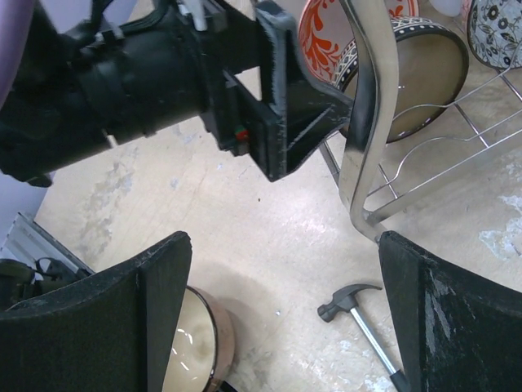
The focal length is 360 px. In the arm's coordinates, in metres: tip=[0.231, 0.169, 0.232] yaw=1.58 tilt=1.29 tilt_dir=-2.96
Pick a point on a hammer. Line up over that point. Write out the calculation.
Hammer: pixel (343, 302)
Going straight down, the gripper lands at: (407, 287)
Offset right in the image ~ -0.057 m
Offset up in the image ~ -0.012 m
Image right, in the arm's axes = (cos(yaw), sin(yaw)) = (cos(1.58), sin(1.58)) = (-0.009, 1.000)
Image up, in the arm's axes = (-sin(yaw), cos(yaw)) = (-1.000, -0.009)
Move = offset right * image right + offset up * image up = -0.057 * (-0.009, 1.000) + (-0.012) * (-1.000, -0.009) = (0.013, -0.057) m
Goal = tip + move = (0.231, 0.169) + (0.013, -0.057) = (0.244, 0.112) m
Distance to move = sqrt(0.013**2 + (-0.057)**2) = 0.058 m
Lined up to begin with (within 0.02 m)? 0.058 >= 0.02, so no
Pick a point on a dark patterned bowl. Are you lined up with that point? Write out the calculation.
Dark patterned bowl: pixel (502, 20)
Going straight down, the gripper lands at: (407, 287)
Offset right in the image ~ 0.113 m
Offset up in the image ~ 0.194 m
Image right, in the arm's axes = (cos(yaw), sin(yaw)) = (cos(1.58), sin(1.58)) = (-0.009, 1.000)
Image up, in the arm's axes = (-sin(yaw), cos(yaw)) = (-1.000, -0.009)
Move = offset right * image right + offset up * image up = 0.113 * (-0.009, 1.000) + 0.194 * (-1.000, -0.009) = (-0.195, 0.111) m
Goal = tip + move = (0.231, 0.169) + (-0.195, 0.111) = (0.036, 0.280) m
Distance to move = sqrt((-0.195)**2 + 0.111**2) = 0.224 m
Lined up (within 0.02 m)? 0.224 >= 0.02, so no
